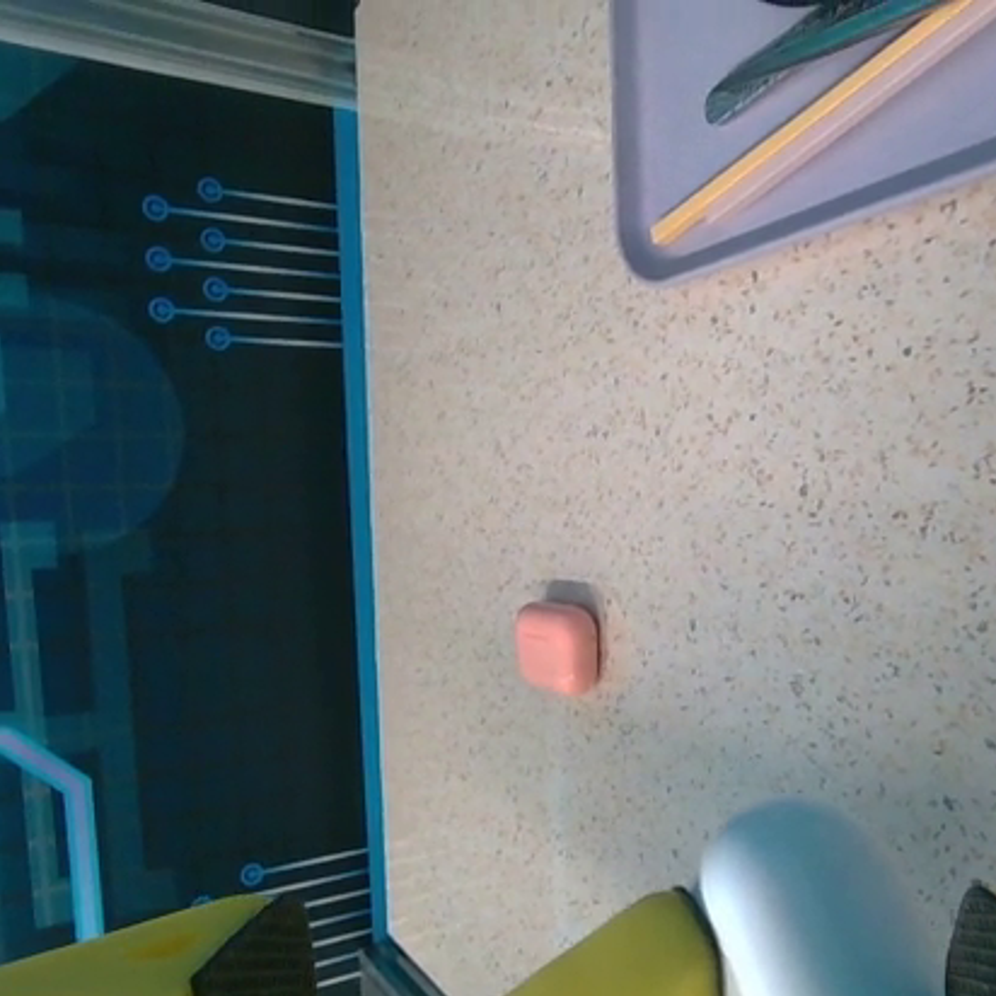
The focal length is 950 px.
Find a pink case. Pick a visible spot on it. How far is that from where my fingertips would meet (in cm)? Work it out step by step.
Where the fingertips would meet: pixel (629, 941), depth: about 9.3 cm
Pink case: pixel (554, 634), depth: about 45.8 cm
Ahead = object depth - fingertip depth = 45.8 - 9.3 = 36.5 cm
Right of the fingertips: about -3.0 cm
Down from the fingertips: about -1.3 cm
Distance = sqrt(ahead^2 + right^2 + down^2) = sqrt(36.5^2 + (-3.0)^2 + (-1.3)^2) = 36.6 cm
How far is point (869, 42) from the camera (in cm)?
28.8
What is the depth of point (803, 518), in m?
0.342
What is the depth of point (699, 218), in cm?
36.8
